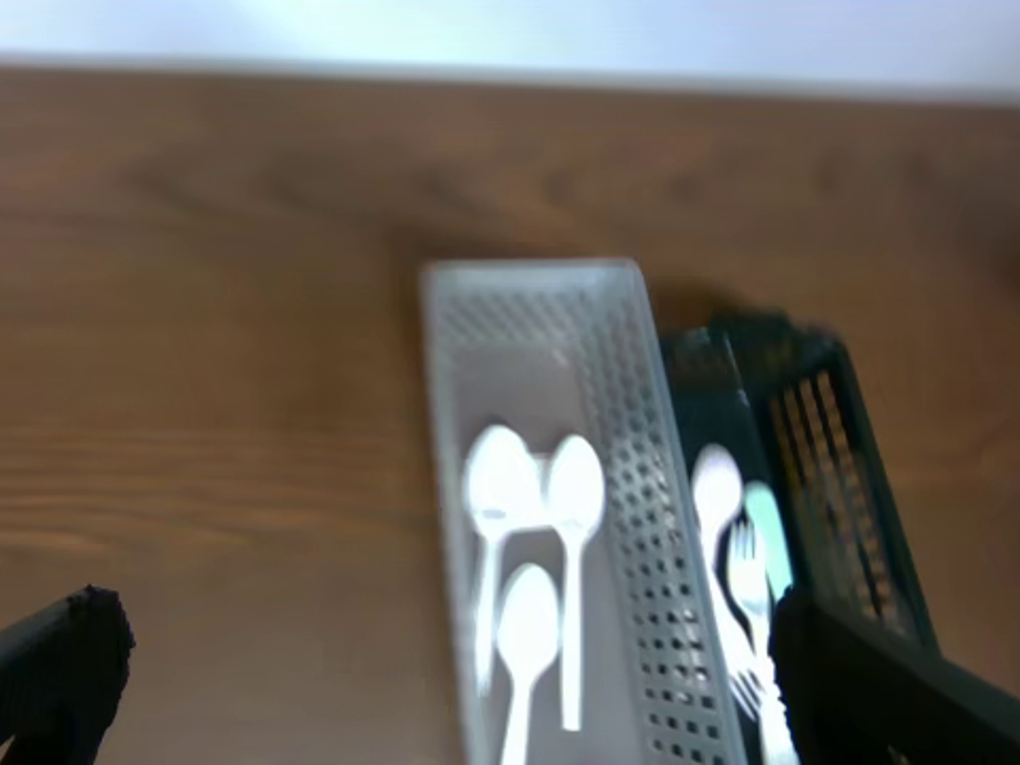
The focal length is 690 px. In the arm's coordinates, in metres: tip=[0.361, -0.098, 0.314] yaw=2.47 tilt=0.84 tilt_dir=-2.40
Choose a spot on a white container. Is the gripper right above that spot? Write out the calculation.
White container: pixel (634, 489)
Where the gripper would land: (343, 646)
Error right in the picture ≈ 0.162 m
Error up in the picture ≈ 0.087 m
Picture right, in the arm's axes = (cos(yaw), sin(yaw)) = (cos(2.47), sin(2.47)) = (-0.783, 0.622)
Picture up, in the arm's axes = (-sin(yaw), cos(yaw)) = (-0.622, -0.783)
Move = error right · picture right + error up · picture up = 0.162 · (-0.783, 0.622) + 0.087 · (-0.622, -0.783) = (-0.181, 0.033) m
New position = tip + move = (0.361, -0.098) + (-0.181, 0.033) = (0.180, -0.065) m
Distance to move = √((-0.181)² + 0.033²) = 0.184 m
Lined up (within 0.02 m)? 0.184 ≥ 0.02, so no
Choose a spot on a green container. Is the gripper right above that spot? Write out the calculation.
Green container: pixel (831, 460)
Where the gripper would land: (343, 646)
Error right in the picture ≈ 0.286 m
Error up in the picture ≈ 0.107 m
Picture right, in the arm's axes = (cos(yaw), sin(yaw)) = (cos(2.47), sin(2.47)) = (-0.783, 0.622)
Picture up, in the arm's axes = (-sin(yaw), cos(yaw)) = (-0.622, -0.783)
Move = error right · picture right + error up · picture up = 0.286 · (-0.783, 0.622) + 0.107 · (-0.622, -0.783) = (-0.290, 0.094) m
New position = tip + move = (0.361, -0.098) + (-0.290, 0.094) = (0.071, -0.004) m
Distance to move = √((-0.290)² + 0.094²) = 0.305 m
Lined up (within 0.02 m)? 0.305 ≥ 0.02, so no
